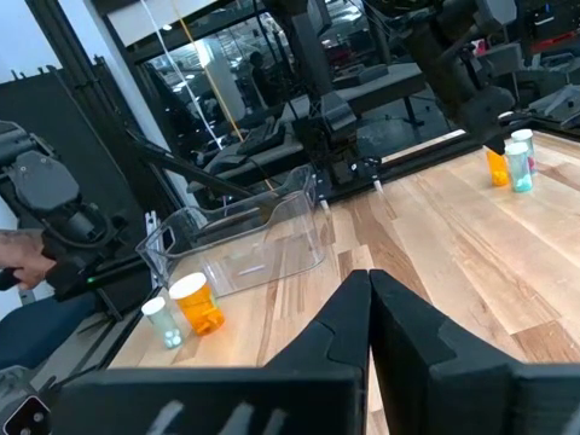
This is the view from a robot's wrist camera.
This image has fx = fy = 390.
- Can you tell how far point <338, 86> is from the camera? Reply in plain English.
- Point <338, 86> appears at a camera distance of 50 in.
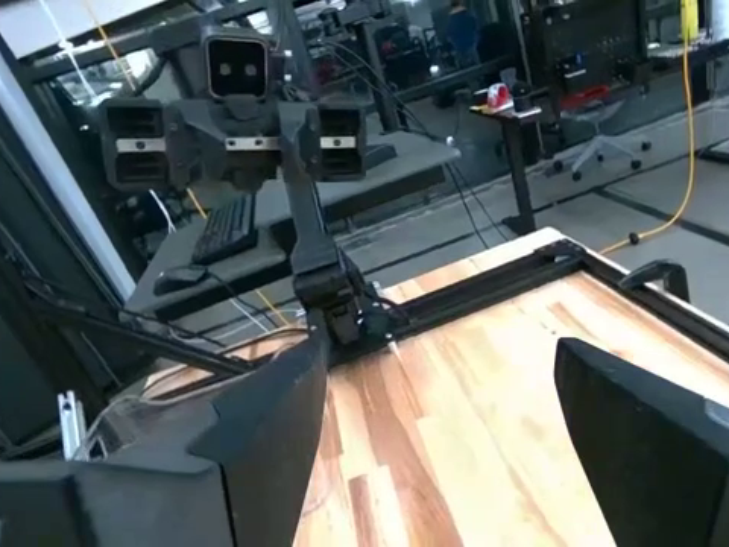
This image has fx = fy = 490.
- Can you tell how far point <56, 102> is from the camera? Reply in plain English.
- Point <56, 102> appears at a camera distance of 135 in.
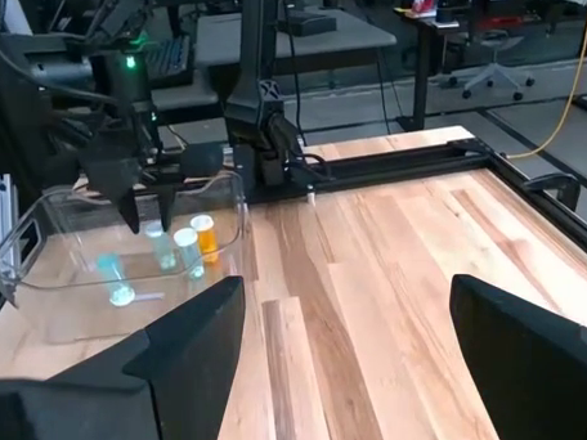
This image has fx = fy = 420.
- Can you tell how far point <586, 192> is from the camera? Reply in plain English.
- Point <586, 192> appears at a camera distance of 84 in.
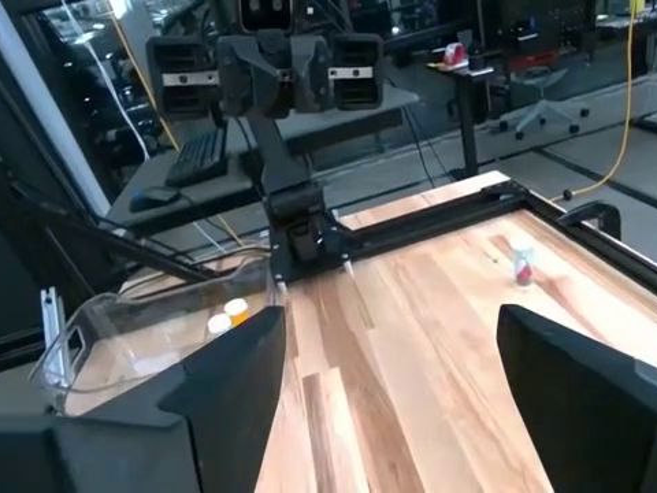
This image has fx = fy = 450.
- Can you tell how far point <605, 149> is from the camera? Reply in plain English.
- Point <605, 149> appears at a camera distance of 115 in.
